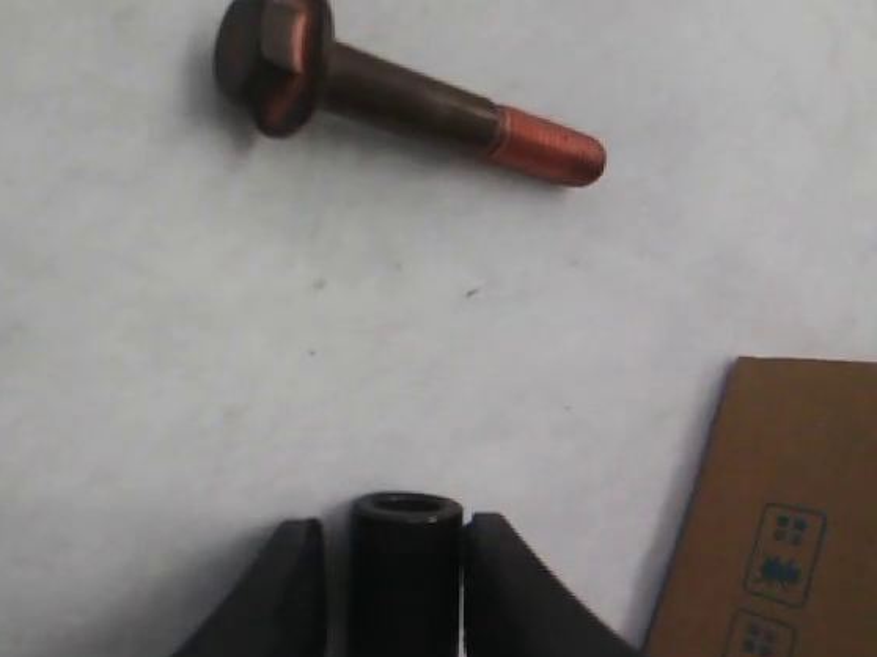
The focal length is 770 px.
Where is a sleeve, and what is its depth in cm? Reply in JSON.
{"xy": [403, 627], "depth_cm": 11.0}
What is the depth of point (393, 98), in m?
0.109
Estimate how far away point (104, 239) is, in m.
0.098
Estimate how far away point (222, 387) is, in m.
0.106
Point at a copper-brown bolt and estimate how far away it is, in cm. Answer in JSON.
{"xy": [398, 96], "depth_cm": 11.0}
